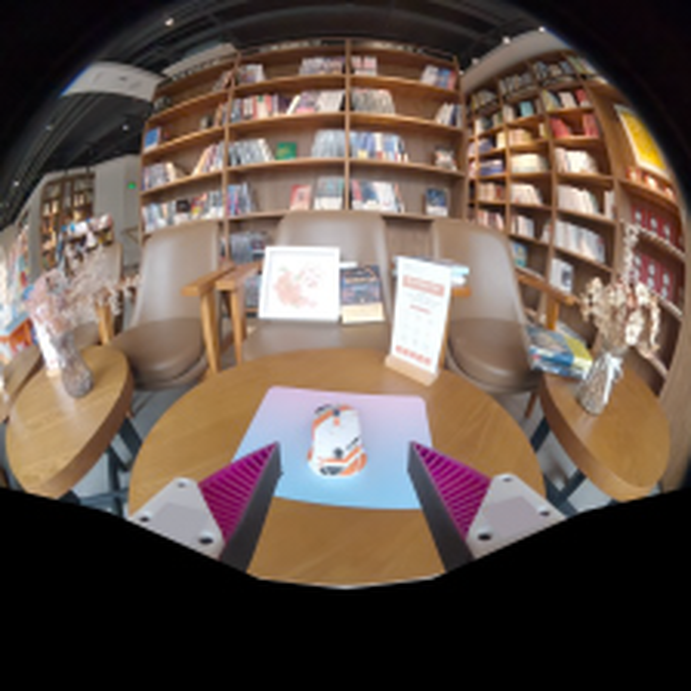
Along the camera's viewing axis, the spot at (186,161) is 5 ft out.
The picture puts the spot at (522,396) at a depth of 4 ft.
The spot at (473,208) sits 11 ft from the camera.
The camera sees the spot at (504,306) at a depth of 3 ft.
